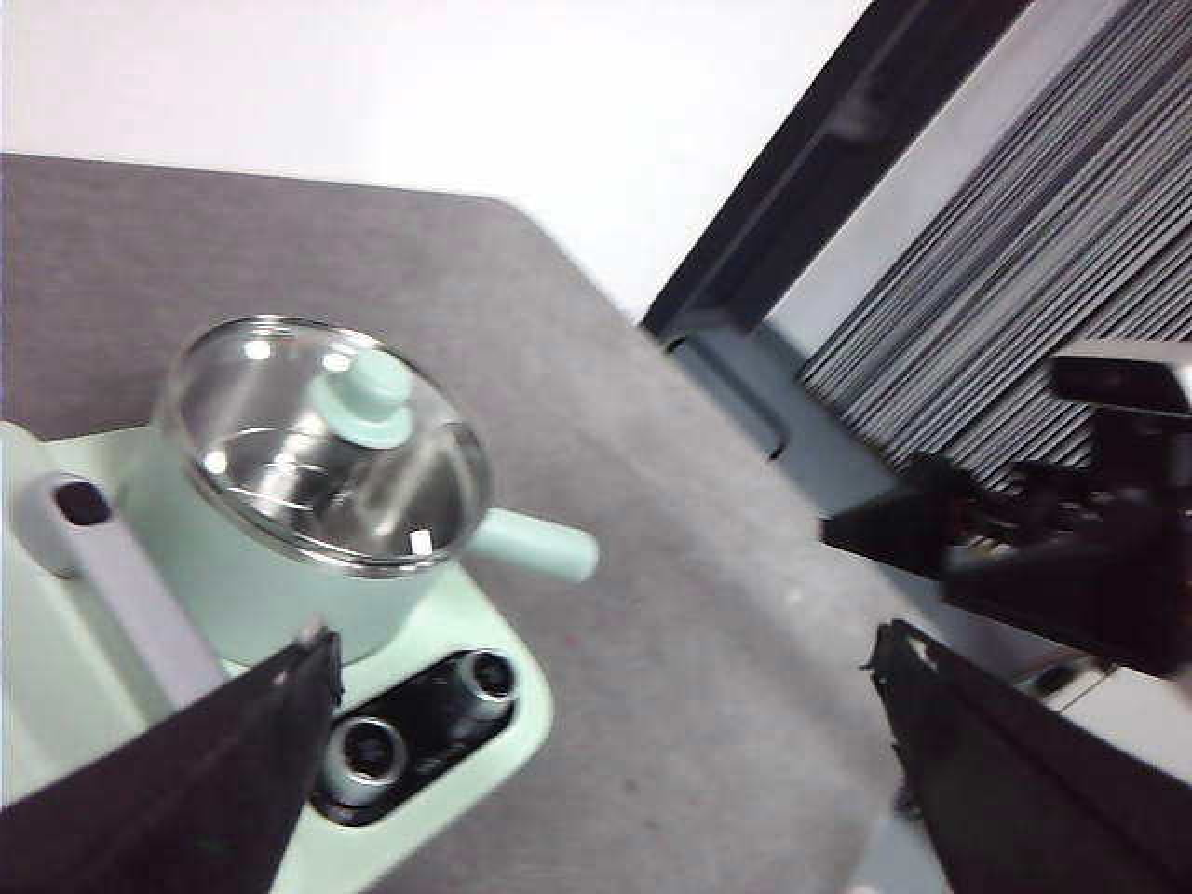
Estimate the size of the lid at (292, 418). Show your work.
Real size: about 15.4 cm
Endpoints: (196, 341), (456, 549)
Size in pixels = sqrt((456 - 196)^2 + (549 - 341)^2) = 333 px
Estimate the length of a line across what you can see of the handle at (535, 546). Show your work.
Real size: about 2.8 cm
Endpoints: (529, 567), (543, 521)
Size in pixels = sqrt((543 - 529)^2 + (567 - 521)^2) = 48 px
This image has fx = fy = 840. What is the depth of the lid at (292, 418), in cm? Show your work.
Distance = focal length * real size / size in pixels = 840 * 15.4 / 333 = 38.8 cm
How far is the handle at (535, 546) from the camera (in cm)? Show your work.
Distance = focal length * real size / size in pixels = 840 * 2.8 / 48 = 49.0 cm
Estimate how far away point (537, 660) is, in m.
0.581
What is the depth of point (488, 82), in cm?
93.0
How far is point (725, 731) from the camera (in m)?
0.638
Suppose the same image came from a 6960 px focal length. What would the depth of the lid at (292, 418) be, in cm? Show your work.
Distance = focal length * real size / size in pixels = 6960 * 15.4 / 333 = 321.9 cm
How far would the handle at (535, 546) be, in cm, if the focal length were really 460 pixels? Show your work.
Distance = focal length * real size / size in pixels = 460 * 2.8 / 48 = 26.8 cm
